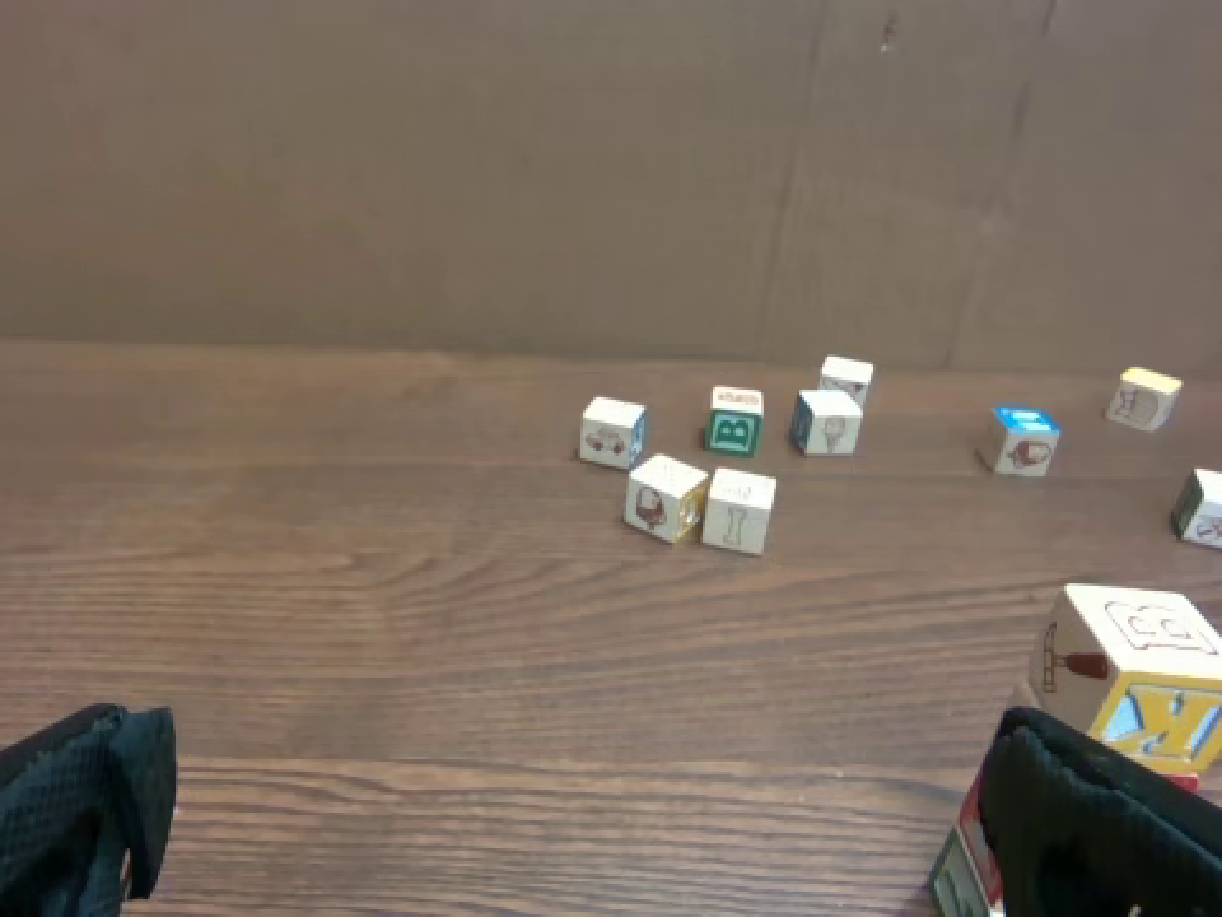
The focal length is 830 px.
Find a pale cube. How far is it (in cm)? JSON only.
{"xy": [739, 492], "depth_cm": 40.5}
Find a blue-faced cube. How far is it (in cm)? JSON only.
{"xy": [1024, 434], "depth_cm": 47.2}
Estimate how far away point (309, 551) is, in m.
0.401
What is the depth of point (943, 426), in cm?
54.2
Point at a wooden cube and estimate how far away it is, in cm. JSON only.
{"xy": [668, 482], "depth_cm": 41.1}
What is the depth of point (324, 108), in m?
0.535
